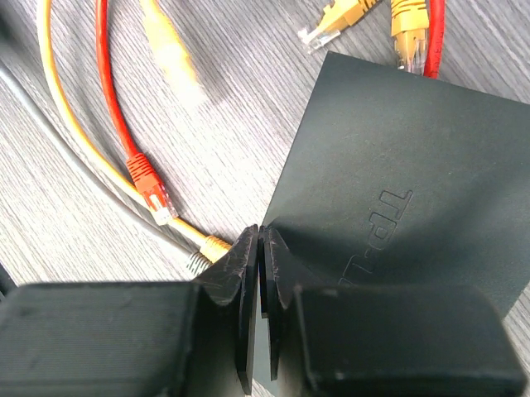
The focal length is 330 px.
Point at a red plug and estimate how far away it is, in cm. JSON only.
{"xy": [147, 182], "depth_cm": 18.6}
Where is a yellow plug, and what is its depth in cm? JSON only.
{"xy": [403, 33], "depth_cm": 14.1}
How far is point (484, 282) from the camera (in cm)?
11.9
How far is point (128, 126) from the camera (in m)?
0.193
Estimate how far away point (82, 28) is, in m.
0.190
